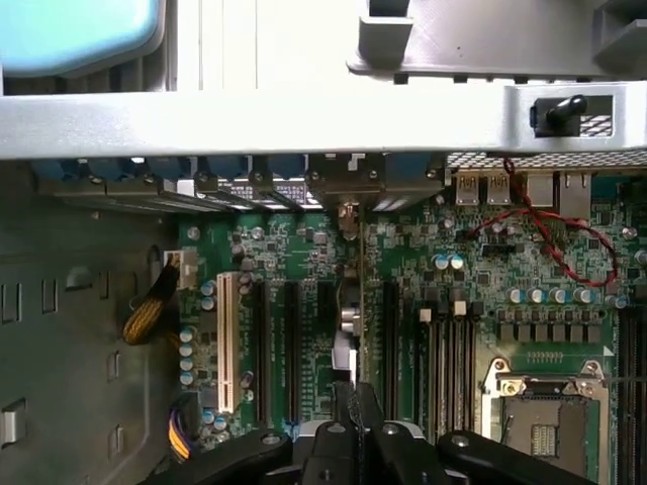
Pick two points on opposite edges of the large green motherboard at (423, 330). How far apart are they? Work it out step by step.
True size ~ 27.0 cm
Opposite edges: (191, 330), (623, 330)
Size in pixels = 623 - 191 = 432 px
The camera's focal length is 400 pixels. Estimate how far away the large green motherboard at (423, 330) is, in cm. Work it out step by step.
Depth = focal length * true size / size in pixels = 400 * 27.0 / 432 = 25.0 cm
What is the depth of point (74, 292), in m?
0.171
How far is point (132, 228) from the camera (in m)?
0.219
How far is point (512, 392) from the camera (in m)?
0.241
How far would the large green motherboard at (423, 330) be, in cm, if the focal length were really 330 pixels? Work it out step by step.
Depth = focal length * true size / size in pixels = 330 * 27.0 / 432 = 20.6 cm
